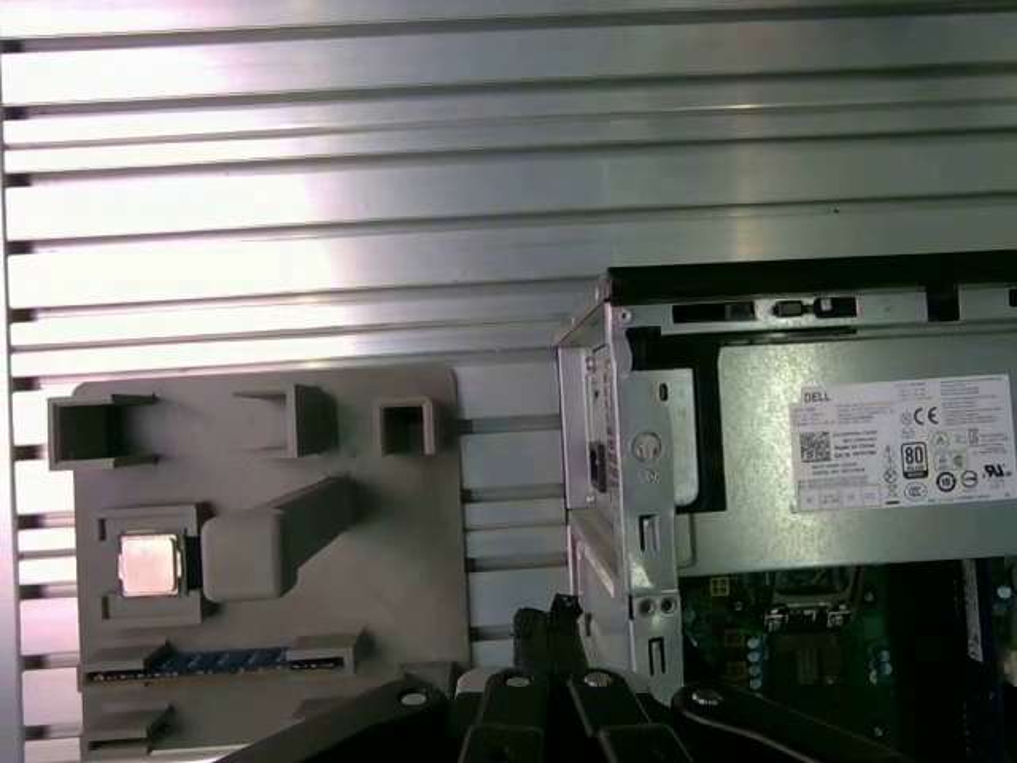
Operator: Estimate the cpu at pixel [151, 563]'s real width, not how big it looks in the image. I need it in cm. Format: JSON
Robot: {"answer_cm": 3.4}
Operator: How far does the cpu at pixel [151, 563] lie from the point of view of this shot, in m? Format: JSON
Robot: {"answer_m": 0.342}
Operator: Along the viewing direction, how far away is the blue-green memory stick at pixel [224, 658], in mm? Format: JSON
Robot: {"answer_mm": 344}
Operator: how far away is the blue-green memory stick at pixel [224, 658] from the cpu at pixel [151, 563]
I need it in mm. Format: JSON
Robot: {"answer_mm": 66}
